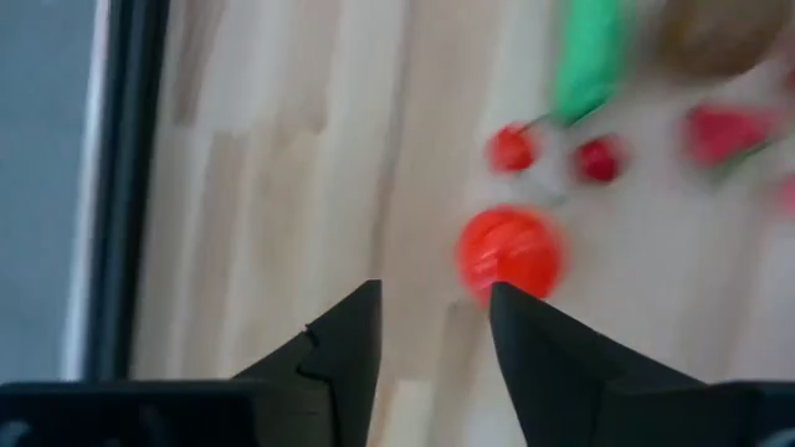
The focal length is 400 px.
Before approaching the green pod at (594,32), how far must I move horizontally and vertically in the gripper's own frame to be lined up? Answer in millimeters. right by 84 millimeters, up by 78 millimeters
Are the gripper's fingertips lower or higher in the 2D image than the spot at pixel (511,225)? lower
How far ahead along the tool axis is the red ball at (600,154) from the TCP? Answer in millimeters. ~111 millimeters
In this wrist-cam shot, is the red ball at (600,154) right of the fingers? yes
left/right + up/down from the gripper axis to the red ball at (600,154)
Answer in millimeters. right by 92 millimeters, up by 20 millimeters
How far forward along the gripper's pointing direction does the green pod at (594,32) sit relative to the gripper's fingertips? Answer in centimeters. ~12.0 centimeters
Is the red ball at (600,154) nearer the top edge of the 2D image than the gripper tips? yes
